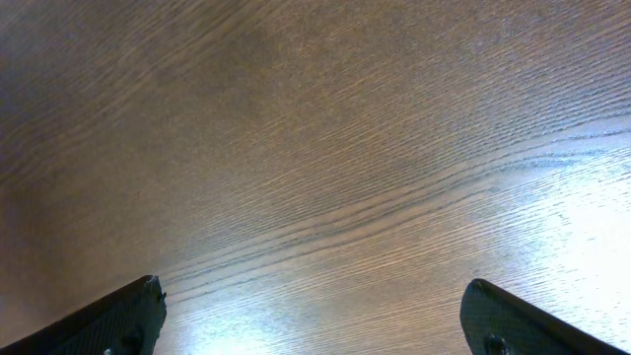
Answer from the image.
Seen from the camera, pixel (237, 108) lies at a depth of 236 mm.
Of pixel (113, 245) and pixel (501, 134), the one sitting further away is pixel (113, 245).
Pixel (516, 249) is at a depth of 220 mm.
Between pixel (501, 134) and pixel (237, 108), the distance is 180 mm.
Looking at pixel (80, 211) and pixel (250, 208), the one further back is pixel (80, 211).
